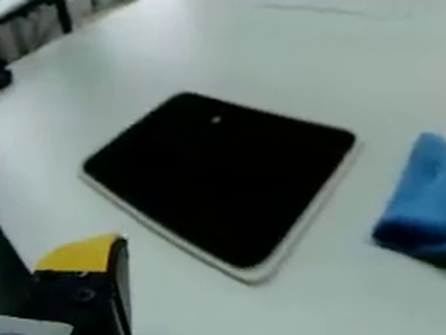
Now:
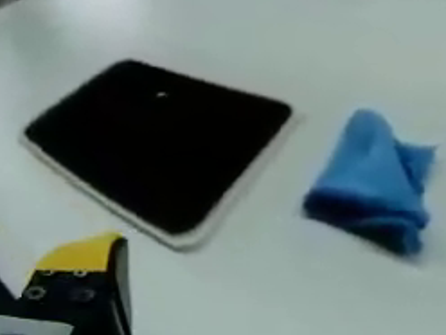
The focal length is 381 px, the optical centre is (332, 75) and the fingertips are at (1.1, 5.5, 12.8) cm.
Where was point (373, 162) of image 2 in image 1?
[440, 188]
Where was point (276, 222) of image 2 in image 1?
[344, 251]
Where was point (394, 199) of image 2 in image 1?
out of view
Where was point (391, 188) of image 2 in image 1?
out of view
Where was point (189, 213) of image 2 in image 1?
[258, 247]
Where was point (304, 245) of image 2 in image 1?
[372, 273]
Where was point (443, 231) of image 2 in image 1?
out of view
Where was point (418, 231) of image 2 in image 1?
out of view
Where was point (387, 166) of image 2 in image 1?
out of view
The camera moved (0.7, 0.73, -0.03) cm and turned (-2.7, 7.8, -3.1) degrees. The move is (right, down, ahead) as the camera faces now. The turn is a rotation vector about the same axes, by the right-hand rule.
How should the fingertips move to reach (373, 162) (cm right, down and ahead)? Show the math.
Match in image 1: (440, 188)
Lens distortion: too large to triangulate
Depth by eye ≈ 24.1 cm
Right of the camera = (x - centre x) · depth / focal length = (373 - 332) · 24.1 / 381 = 2.6 cm
Down from the camera = (y - centre y) · depth / focal length = (162 - 75) · 24.1 / 381 = 5.5 cm
From the fingertips = (right, down, depth) - fingertips = (2.6, 5.5, 24.1) - (1.1, 5.5, 12.8) = (1.5, 0.0, 11.3) cm
Between the fingers? no
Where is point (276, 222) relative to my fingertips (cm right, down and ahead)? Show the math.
Match in image 1: (344, 251)
Lens distortion: too large to triangulate
Depth by eye ≈ 22.8 cm
Right of the camera ≈ -3.6 cm
Down from the camera ≈ 9.3 cm
From the fingertips = (right, down, depth) - fingertips = (-3.6, 9.3, 22.8) - (1.1, 5.5, 12.8) = (-4.7, 3.8, 10.0) cm
Between the fingers? no
